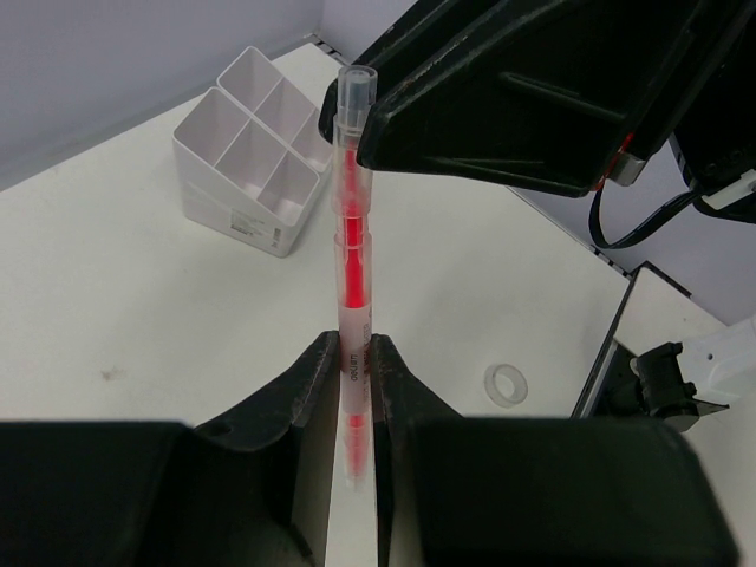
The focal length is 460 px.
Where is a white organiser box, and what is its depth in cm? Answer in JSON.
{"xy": [253, 156], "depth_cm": 58.3}
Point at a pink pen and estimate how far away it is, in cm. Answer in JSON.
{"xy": [352, 180], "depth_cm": 10.7}
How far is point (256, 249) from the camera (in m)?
0.584
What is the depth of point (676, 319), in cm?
73.6
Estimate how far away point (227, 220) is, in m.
0.553
